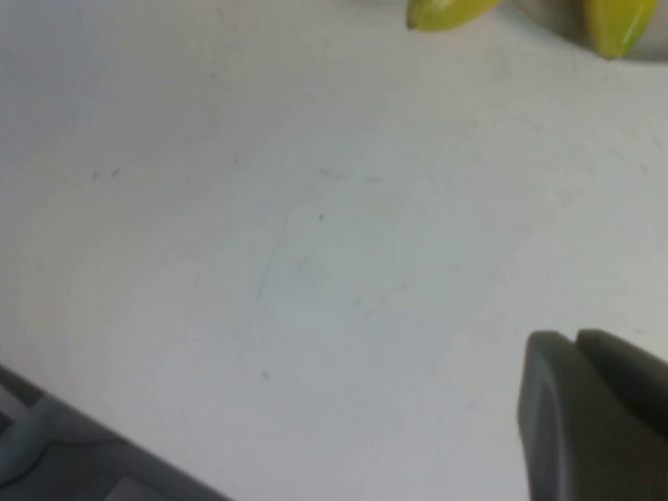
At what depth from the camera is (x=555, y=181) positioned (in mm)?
319

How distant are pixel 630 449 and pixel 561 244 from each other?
0.26 metres

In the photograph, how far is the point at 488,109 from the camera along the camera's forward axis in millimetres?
322

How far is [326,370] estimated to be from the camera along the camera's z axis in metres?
0.34

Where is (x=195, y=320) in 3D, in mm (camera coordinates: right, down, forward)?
(-74, 31, 344)

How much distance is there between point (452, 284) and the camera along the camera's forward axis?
326 mm

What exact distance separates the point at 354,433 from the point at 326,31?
0.21 m

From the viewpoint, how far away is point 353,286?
0.33 metres

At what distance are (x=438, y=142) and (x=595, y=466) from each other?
0.27m

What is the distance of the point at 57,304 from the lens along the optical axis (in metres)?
0.35

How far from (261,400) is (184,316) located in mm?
62

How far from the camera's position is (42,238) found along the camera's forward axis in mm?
352

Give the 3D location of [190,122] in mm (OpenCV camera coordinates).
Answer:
(-76, -76, 340)

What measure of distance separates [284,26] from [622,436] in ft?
0.98

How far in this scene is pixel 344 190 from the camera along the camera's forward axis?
0.33m

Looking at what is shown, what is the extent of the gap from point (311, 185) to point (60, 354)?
0.17 meters

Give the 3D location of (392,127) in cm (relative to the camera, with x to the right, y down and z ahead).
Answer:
(3.2, -7.1, 32.8)

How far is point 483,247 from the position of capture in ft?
1.06
